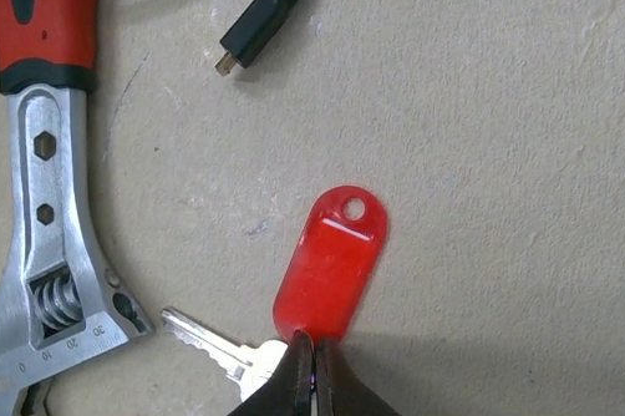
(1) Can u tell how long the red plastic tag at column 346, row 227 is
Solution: Maybe 1.7in.
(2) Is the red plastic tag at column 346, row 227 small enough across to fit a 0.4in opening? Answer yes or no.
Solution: No
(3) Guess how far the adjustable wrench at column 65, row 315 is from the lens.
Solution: It's roughly 6.3in from the lens.
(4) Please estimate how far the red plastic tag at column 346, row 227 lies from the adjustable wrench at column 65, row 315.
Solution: Just about 3.4in.
